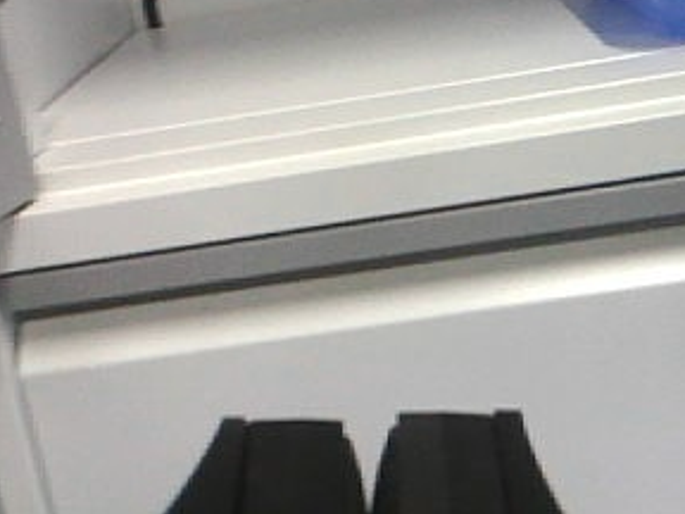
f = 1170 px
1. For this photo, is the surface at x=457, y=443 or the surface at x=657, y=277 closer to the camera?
The surface at x=457, y=443.
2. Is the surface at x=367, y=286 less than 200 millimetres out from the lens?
No.
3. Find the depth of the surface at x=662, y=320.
About 488 millimetres.
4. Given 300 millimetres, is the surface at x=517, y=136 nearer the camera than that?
No.
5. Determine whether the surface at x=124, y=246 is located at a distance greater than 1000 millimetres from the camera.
No.
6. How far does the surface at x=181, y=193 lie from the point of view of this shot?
About 480 millimetres.
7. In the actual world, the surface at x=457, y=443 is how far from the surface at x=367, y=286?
About 384 millimetres.
